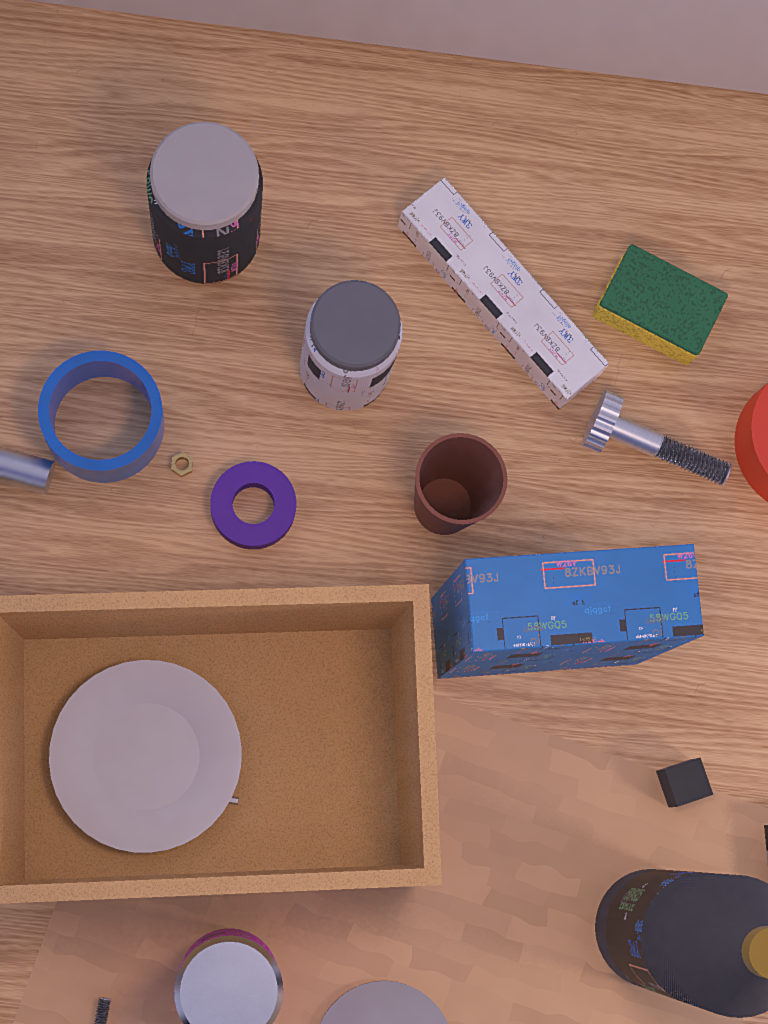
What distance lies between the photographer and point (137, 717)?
1361 mm

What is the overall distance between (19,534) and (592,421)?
450 millimetres

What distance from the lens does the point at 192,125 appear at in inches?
51.61

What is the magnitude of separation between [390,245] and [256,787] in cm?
44.0

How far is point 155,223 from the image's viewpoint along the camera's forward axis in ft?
4.43

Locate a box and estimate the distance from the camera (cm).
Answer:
[565,610], 120.4 cm

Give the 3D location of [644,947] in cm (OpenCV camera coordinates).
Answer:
(17.3, 28.9, 121.0)

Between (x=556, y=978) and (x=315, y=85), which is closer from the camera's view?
(x=556, y=978)

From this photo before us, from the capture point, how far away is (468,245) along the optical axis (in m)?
1.42

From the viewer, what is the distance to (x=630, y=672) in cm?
140.8

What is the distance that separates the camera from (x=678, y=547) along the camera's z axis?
3.996 ft

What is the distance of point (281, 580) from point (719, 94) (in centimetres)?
54.2

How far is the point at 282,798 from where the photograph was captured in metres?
1.36

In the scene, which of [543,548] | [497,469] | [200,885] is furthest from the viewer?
[543,548]

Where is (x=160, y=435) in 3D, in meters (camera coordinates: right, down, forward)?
(-0.170, -0.058, 1.386)

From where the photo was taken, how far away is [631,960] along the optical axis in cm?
126.0

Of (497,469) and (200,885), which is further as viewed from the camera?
(497,469)

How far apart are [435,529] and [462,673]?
11.2 cm
